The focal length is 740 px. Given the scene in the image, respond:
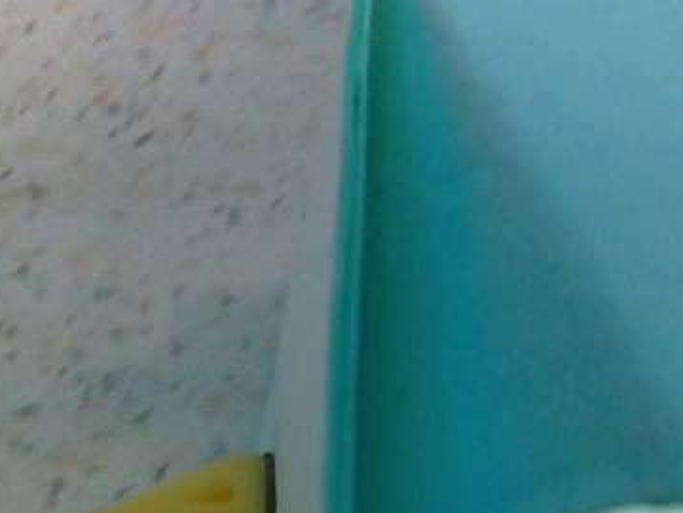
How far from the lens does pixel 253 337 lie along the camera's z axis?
13.5 cm

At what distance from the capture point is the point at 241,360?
0.134 meters

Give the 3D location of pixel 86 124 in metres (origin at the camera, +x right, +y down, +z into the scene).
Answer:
(-0.048, -0.025, 0.134)

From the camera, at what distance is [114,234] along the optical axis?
0.132 m

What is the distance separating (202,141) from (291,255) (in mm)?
28

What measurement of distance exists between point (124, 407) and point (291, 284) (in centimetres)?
3.7

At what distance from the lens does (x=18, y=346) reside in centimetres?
12.3

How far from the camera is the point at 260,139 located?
0.143m

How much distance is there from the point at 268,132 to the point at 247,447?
0.060 metres

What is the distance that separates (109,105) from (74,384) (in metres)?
0.052

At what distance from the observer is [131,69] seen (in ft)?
0.455

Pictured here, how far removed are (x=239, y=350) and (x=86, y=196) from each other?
0.040 m

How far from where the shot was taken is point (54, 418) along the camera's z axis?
123 millimetres

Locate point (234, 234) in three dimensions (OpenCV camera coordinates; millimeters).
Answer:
(-20, -4, 138)

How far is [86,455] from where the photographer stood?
0.123 metres

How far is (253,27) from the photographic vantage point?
0.484ft

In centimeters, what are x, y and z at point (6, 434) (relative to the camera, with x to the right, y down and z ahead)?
(-5.6, 3.0, 12.0)

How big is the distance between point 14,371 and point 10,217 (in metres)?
0.027
